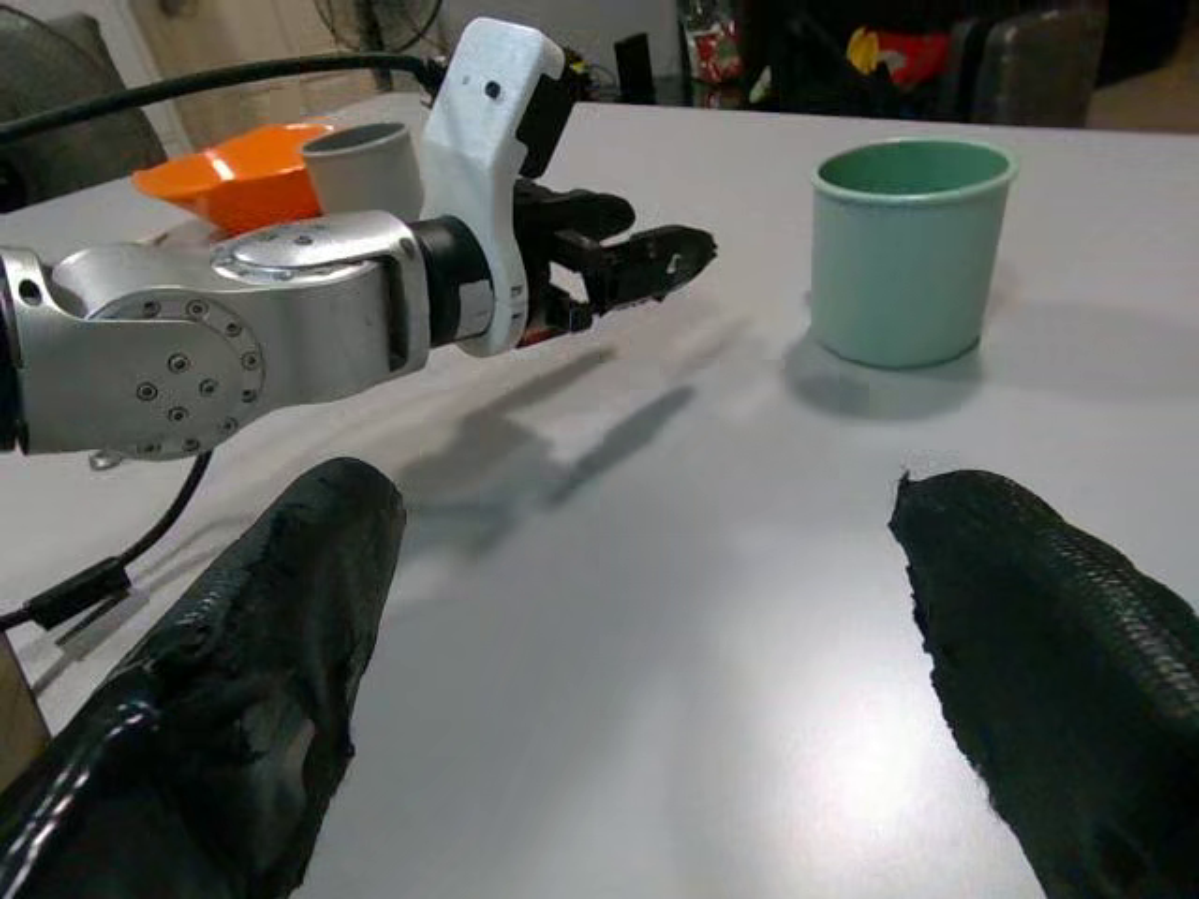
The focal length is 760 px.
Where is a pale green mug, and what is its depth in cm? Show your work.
Position in the image: (909, 210)
Edge pixels: (814, 251), (996, 254)
Size in the image = √((996 − 814)² + (254 − 251)²) = 182 px
Actual size ≈ 7.1 cm
Distance = focal length × actual size ÷ size in the image = 760 × 7.1 ÷ 182 = 29.6 cm
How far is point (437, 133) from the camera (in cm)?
26.4
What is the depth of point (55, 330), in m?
0.20
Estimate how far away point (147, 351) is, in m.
0.21
